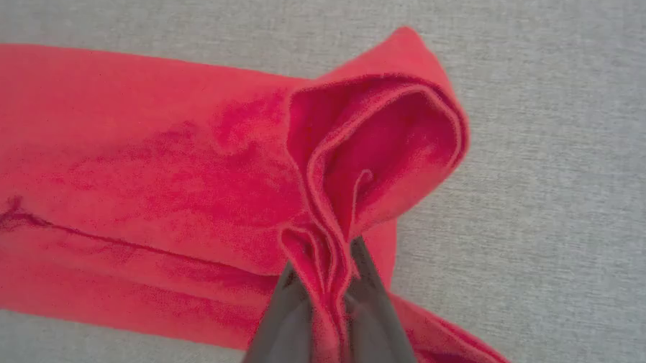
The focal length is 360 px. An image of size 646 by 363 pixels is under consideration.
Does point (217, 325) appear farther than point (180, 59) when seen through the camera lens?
No

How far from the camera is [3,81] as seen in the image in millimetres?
188

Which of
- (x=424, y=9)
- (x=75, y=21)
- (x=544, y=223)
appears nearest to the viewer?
(x=544, y=223)

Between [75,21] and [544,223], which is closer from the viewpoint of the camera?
[544,223]

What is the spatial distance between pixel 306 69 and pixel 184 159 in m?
0.075

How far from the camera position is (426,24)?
176mm

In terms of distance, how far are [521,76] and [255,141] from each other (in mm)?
127

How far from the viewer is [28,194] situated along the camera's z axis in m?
0.173

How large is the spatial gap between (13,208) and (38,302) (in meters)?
0.053

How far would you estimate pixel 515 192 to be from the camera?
0.159 meters

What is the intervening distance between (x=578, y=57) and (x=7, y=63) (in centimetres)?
29.4

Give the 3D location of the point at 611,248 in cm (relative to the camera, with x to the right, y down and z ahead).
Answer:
(12.6, 2.9, 15.2)

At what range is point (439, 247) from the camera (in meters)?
0.161

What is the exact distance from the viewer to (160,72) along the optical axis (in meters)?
0.180

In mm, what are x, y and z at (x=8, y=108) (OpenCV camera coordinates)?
(-166, -39, 182)

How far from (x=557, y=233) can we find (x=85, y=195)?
0.222 m

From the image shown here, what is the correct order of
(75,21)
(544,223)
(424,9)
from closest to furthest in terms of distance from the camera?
(544,223) → (424,9) → (75,21)

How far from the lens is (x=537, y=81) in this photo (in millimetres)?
165

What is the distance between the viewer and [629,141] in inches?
6.17

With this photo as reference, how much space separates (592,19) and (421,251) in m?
0.136

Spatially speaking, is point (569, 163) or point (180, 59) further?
point (180, 59)

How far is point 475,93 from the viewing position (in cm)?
16.7

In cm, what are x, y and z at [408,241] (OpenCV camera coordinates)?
(4.0, 2.8, 16.3)
